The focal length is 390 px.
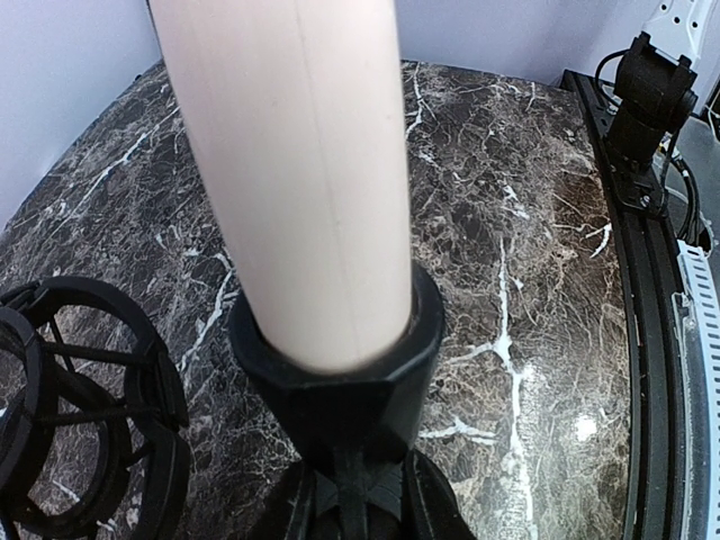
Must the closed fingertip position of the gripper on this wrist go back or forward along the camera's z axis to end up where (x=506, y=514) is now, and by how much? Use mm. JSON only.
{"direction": "forward", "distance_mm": 103}

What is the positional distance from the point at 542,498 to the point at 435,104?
42.1 cm

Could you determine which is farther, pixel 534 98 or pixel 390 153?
pixel 534 98

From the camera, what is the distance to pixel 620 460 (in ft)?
0.666

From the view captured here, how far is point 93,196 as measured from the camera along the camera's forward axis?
0.377 m

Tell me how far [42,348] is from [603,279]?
1.186 feet

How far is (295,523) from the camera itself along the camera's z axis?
6.1 cm

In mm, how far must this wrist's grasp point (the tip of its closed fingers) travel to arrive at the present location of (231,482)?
170

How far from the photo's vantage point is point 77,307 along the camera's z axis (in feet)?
0.967

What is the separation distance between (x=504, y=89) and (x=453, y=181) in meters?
0.219

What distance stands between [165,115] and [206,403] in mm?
401

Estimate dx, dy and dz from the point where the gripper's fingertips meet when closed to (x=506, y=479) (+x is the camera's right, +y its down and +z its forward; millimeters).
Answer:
(97, 79, 117)

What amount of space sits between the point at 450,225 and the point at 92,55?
1.996ft

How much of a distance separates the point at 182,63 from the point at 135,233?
14.03 inches

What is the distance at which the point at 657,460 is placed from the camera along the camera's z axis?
0.197 m

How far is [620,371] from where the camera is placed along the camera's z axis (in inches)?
9.44

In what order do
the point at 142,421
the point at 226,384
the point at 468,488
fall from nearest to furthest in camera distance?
1. the point at 142,421
2. the point at 468,488
3. the point at 226,384

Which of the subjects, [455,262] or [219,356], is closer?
[219,356]

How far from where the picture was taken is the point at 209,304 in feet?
0.959

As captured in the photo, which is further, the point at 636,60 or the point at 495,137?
the point at 495,137

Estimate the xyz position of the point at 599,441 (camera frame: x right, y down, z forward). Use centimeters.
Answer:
(17.4, 11.9, 21.4)

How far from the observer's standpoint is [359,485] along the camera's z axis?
6.6 centimetres

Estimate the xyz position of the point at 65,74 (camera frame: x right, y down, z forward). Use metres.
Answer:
(-0.435, -0.300, 0.423)

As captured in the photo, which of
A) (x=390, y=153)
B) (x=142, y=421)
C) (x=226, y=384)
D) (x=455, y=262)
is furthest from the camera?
(x=455, y=262)

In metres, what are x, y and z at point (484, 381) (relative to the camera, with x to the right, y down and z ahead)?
(0.092, 0.076, 0.248)

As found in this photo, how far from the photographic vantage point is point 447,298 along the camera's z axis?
285mm

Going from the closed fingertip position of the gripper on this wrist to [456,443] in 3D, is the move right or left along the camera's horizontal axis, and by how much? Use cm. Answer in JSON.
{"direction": "right", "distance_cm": 6.5}
